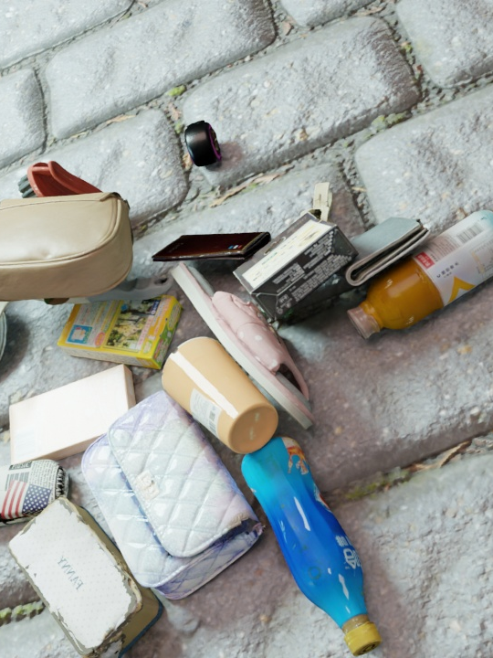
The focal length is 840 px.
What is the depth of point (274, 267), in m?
0.960
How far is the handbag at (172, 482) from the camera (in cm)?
87.4
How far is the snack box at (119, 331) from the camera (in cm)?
103.1
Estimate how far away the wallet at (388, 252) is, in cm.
91.8
